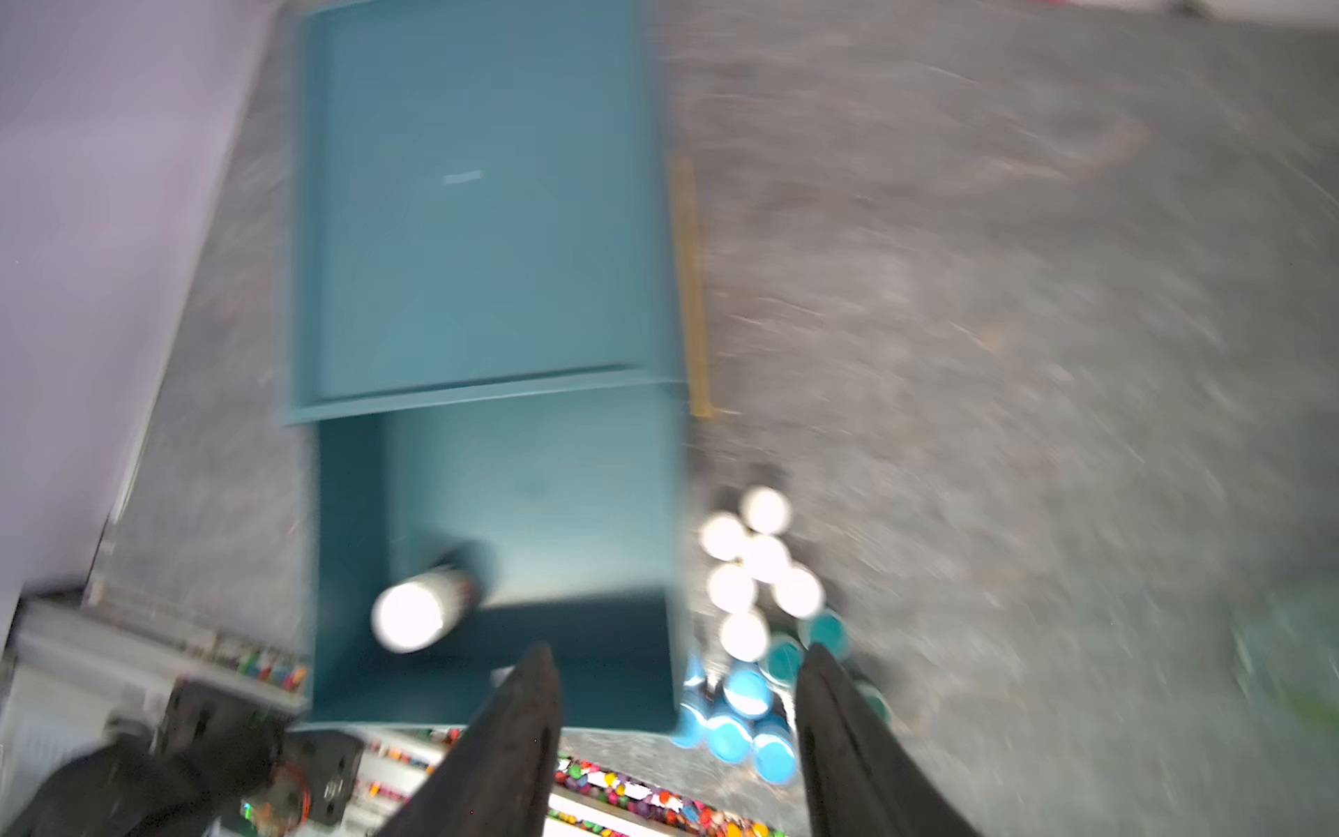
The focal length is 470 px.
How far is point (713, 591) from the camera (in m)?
0.377
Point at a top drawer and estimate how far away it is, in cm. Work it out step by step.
Location: (485, 248)
Endpoints: (297, 213), (664, 181)
Size in pixels = sqrt((664 - 297)^2 + (213 - 181)^2) = 368 px
Physical size ≈ 18.2 cm
Distance from the camera = focal length * physical size / size in pixels = 470 * 18.2 / 368 = 23.2 cm
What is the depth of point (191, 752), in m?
0.377
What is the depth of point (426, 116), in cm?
22.7
